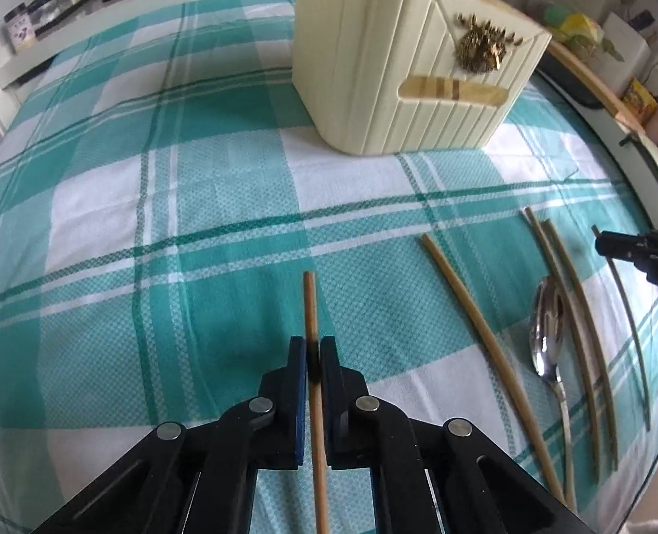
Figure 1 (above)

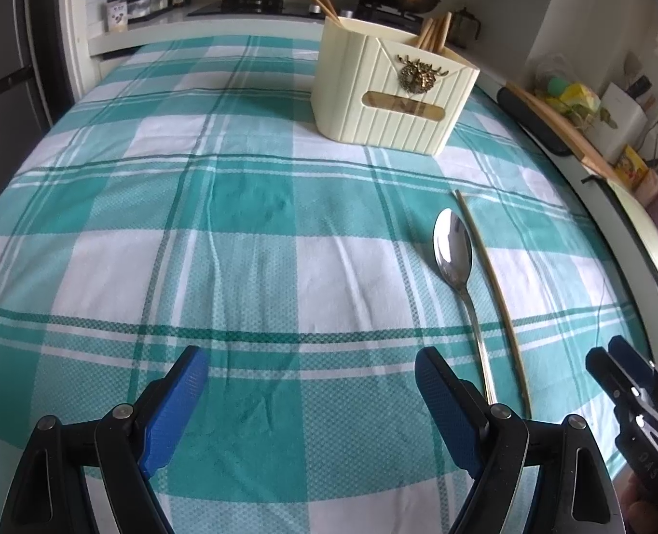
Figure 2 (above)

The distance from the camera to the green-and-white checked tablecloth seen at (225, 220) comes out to 21.2cm.
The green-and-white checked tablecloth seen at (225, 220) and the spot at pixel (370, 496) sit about 20.8cm from each other.
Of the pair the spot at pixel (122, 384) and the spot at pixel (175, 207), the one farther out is the spot at pixel (175, 207).
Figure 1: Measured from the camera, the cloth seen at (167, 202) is 16.0cm away.
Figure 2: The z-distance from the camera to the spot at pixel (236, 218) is 21.6cm.
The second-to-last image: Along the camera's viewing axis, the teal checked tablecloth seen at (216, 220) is 15.9cm out.
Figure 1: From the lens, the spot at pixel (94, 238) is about 14.3cm away.
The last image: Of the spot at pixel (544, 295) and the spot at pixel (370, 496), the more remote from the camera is the spot at pixel (544, 295).
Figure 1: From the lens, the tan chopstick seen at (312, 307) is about 13.6cm away.
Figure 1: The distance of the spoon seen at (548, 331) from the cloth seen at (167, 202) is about 24.2cm.
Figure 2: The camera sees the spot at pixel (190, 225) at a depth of 20.3cm.
